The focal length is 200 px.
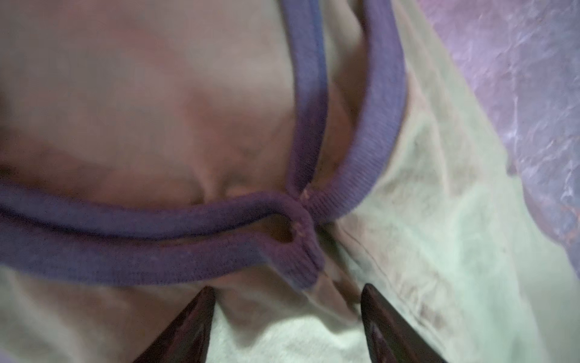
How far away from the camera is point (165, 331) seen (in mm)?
68

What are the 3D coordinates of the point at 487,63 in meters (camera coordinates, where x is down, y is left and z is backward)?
(-0.064, -0.118, -0.120)

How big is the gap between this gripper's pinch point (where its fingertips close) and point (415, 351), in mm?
52

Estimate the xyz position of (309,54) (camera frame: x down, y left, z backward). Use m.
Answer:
(-0.058, -0.011, -0.102)

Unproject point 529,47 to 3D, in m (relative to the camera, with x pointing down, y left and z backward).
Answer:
(-0.076, -0.149, -0.125)

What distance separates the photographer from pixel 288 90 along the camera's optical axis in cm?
10.3

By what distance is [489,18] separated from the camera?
11.9cm

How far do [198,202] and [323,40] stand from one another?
0.097 m

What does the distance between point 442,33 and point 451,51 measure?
0.036 ft

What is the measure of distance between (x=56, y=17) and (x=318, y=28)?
0.111 metres

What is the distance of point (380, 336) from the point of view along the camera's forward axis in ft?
0.253

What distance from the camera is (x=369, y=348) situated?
0.085 meters

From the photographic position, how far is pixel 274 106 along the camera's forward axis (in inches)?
4.07

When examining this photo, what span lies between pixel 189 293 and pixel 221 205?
0.043 metres

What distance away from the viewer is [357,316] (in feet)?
0.373

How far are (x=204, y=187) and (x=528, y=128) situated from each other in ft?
0.645

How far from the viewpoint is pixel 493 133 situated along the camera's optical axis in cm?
12.5

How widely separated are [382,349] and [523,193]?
0.459ft

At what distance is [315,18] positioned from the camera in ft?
0.321
